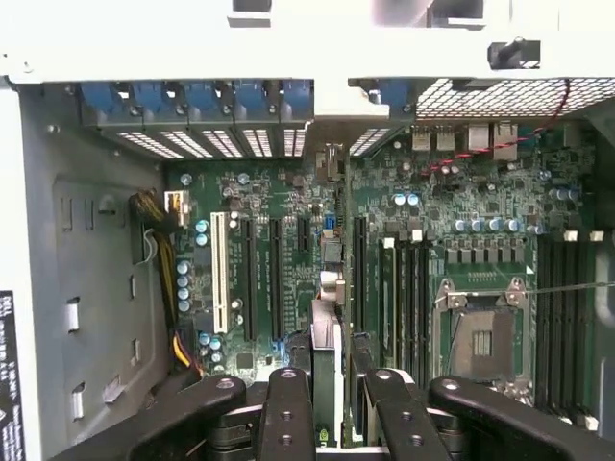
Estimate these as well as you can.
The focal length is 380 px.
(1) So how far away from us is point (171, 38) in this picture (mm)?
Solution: 124 mm.
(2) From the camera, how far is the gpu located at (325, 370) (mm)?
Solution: 129 mm.
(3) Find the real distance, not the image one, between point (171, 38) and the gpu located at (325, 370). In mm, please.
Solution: 123 mm.
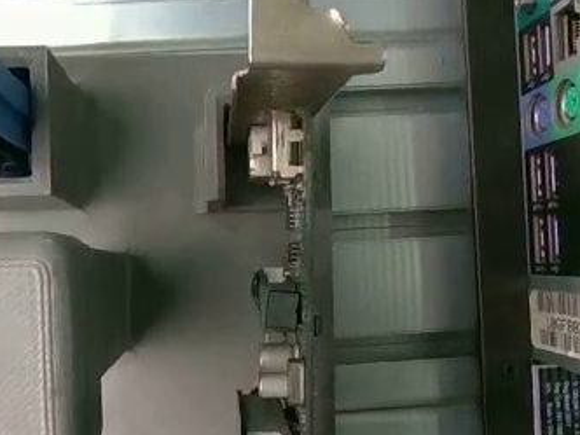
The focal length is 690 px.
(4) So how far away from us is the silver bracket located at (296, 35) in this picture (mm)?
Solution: 122 mm.
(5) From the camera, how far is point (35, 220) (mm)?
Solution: 206 mm.
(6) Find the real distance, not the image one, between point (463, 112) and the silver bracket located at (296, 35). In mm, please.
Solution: 118 mm.
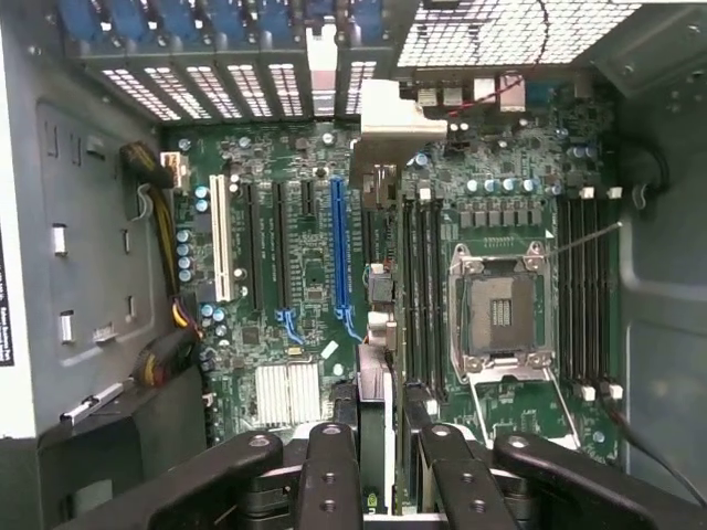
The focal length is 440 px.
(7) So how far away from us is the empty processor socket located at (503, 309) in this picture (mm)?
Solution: 318 mm.
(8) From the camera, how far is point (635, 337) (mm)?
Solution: 310 mm.
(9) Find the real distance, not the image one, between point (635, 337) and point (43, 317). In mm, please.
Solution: 357 mm.
